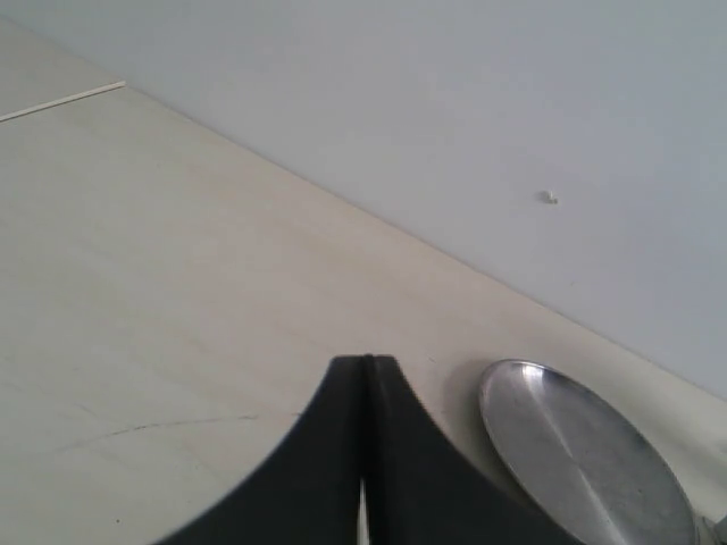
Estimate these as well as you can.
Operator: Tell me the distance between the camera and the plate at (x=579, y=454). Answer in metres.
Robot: About 0.483 m.
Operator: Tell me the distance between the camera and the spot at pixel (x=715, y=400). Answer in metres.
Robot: About 0.712 m.
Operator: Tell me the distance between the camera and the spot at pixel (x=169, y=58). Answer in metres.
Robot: About 0.659 m.
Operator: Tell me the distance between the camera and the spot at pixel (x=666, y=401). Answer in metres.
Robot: About 0.646 m.
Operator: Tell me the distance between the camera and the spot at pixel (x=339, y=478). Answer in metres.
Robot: About 0.072 m.
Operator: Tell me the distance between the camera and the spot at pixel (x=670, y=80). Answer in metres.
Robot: About 0.565 m.
